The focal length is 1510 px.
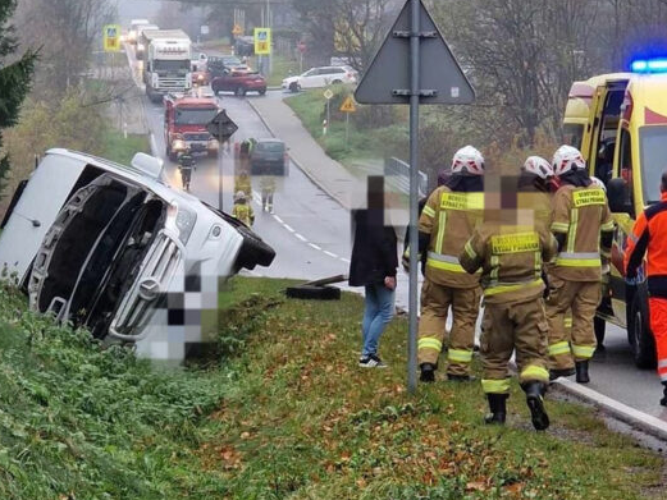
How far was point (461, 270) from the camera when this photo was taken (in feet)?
38.7

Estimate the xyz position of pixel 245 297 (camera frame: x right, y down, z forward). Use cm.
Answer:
(-113, 61, 1928)

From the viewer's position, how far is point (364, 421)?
9.91m

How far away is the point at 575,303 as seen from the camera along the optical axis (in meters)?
12.7

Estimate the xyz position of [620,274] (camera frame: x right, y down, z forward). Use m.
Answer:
(2.77, 0.23, 14.74)

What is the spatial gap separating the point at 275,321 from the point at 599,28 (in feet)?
141

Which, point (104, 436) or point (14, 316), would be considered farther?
point (14, 316)

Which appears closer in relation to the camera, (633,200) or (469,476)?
(469,476)

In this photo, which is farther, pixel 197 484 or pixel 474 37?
pixel 474 37

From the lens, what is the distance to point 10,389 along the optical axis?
30.2ft

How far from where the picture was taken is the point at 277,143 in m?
60.4

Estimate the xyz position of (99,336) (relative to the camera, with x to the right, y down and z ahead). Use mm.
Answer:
(-2190, 815, 14061)

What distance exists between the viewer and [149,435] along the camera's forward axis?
10.4 metres

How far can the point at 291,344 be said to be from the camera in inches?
551

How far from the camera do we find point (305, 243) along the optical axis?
4410 centimetres

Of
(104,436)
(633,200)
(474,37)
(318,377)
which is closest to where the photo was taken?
(104,436)

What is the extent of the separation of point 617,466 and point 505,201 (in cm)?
200

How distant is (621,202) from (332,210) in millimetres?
42534

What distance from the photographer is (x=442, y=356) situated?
1380cm

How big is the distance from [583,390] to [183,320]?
3554 mm

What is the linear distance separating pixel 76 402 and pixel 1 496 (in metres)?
3.88

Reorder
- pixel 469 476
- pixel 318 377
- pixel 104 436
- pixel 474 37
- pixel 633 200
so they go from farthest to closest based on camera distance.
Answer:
1. pixel 474 37
2. pixel 633 200
3. pixel 318 377
4. pixel 104 436
5. pixel 469 476

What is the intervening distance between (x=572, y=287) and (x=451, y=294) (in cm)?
120
